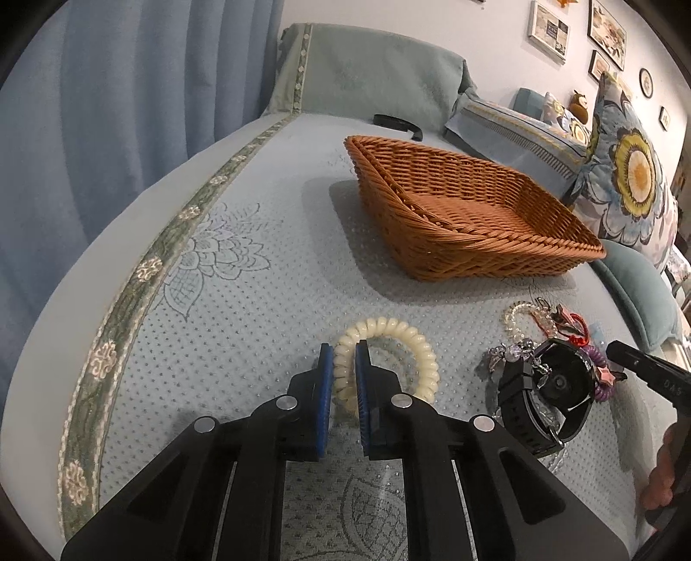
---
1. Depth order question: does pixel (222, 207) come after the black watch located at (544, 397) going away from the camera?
Yep
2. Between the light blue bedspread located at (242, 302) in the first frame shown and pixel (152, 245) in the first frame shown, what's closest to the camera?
The light blue bedspread located at (242, 302) in the first frame shown
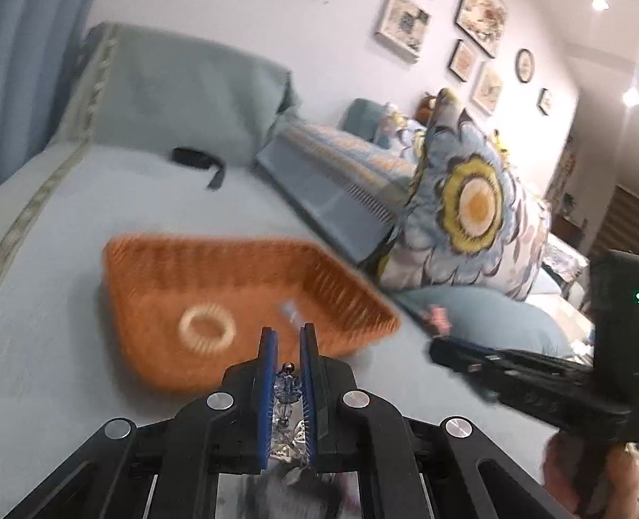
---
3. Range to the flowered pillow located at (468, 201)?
21.0 in
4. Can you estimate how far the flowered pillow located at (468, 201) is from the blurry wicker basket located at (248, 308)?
16.2 in
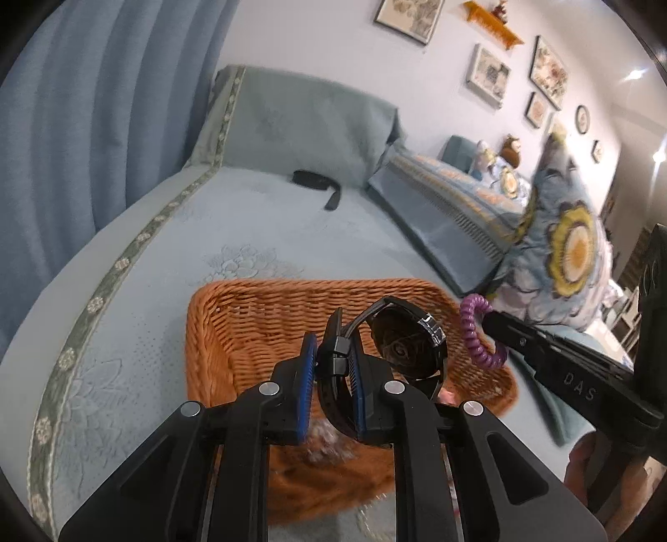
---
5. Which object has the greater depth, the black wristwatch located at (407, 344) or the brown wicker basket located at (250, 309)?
The brown wicker basket
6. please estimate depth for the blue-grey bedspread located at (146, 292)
9.8 in
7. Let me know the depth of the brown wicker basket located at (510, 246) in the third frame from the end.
5.4 in
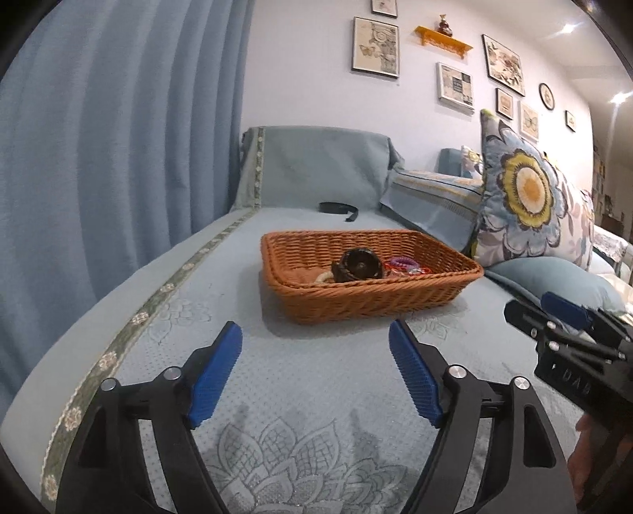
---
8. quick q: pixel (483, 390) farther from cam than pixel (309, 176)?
Nope
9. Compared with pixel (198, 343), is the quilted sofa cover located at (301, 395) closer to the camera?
Yep
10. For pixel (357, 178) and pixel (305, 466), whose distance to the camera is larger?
Pixel (357, 178)
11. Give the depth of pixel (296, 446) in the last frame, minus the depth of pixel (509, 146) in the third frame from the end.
-80.8 in
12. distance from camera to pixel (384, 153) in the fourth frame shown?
46.8 in
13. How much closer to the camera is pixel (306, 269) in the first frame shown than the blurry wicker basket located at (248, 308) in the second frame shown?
7.1 in
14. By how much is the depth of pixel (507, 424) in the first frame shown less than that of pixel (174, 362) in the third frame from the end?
5.8 in
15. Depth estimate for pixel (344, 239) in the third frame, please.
20.9 in
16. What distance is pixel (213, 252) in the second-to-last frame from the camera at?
13.8 in
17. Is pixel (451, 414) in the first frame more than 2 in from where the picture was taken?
Yep
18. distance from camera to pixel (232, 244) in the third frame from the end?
14.9 in
